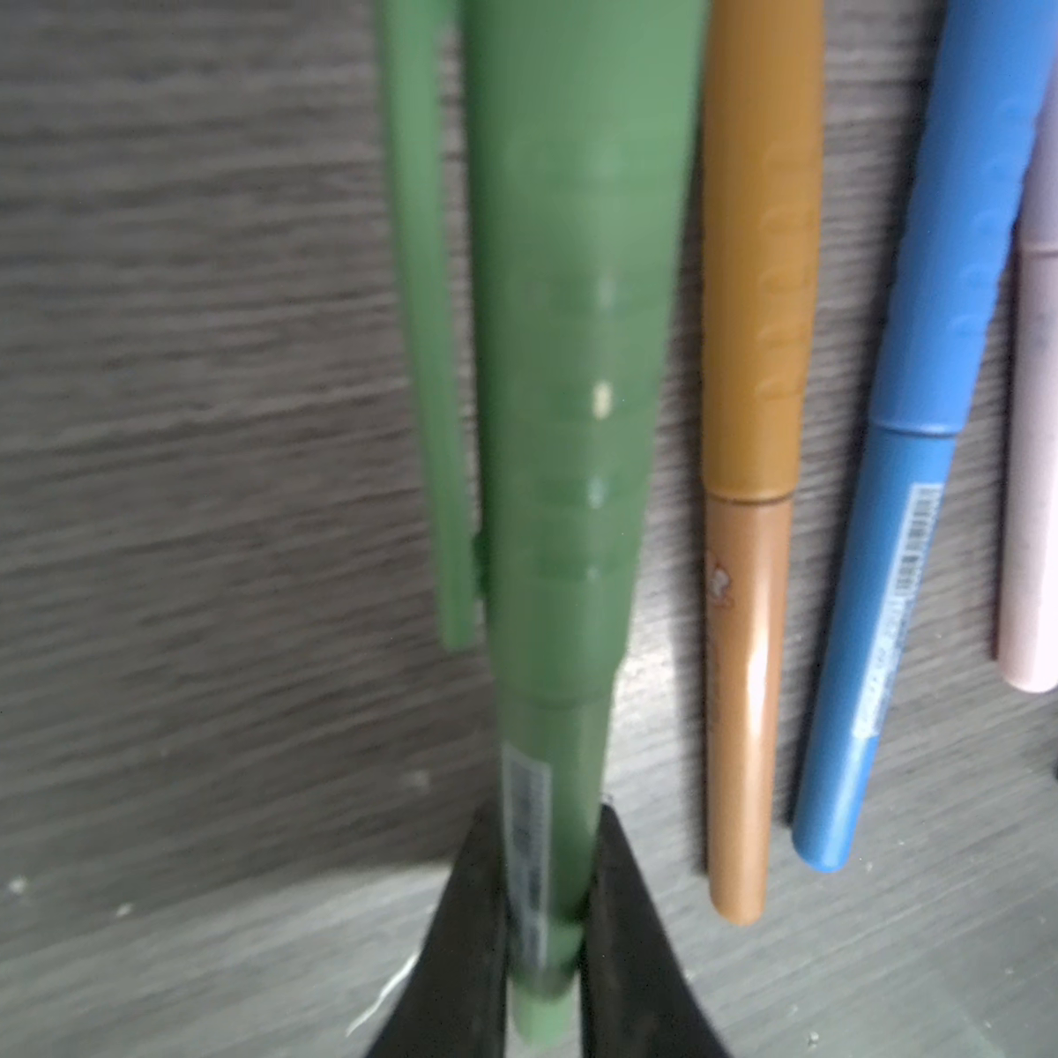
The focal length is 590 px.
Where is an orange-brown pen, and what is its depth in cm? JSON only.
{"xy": [761, 122], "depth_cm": 6.8}
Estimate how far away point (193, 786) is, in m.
0.078
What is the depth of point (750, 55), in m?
0.066
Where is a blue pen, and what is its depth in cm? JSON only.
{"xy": [861, 655], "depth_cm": 10.0}
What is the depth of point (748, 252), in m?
0.073
